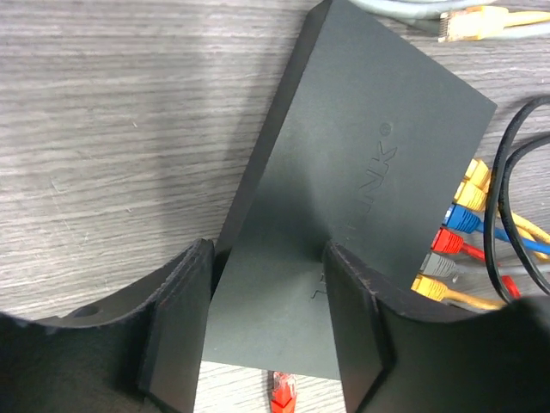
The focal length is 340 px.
Q: Quick one: depth of the point at (89, 293)?
A: 3 in
B: 12 in
C: 27 in
D: 6 in
A: D
Q: Need to know if the point at (223, 388) is further from the camera than the point at (125, 105).
A: Yes
B: No
A: A
Q: the depth at the point at (248, 286)?
A: 10 in
B: 6 in
A: B
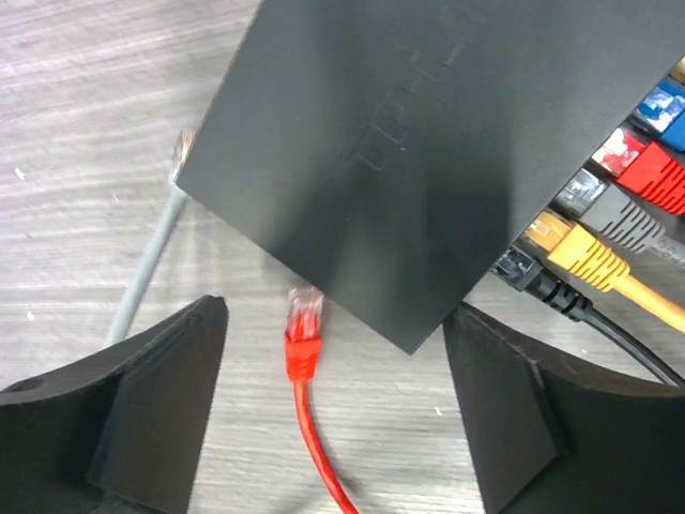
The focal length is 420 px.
Q: Quick one: depth of the point at (64, 229)?
A: 7 in
B: 23 in
C: 13 in
A: A
Q: Need to know if the point at (277, 183) is further from the camera than the point at (2, 170).
A: Yes
B: No
A: B
Q: the depth at the point at (328, 145)? A rough figure will do.
A: 5 in
